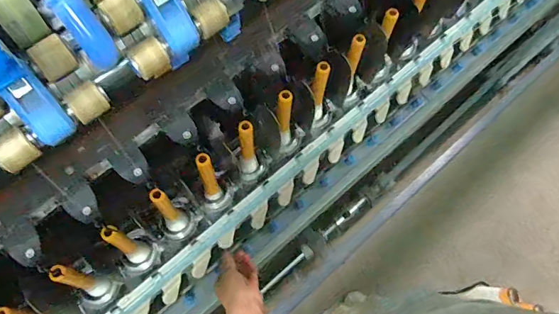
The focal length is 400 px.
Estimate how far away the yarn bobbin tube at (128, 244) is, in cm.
51.9
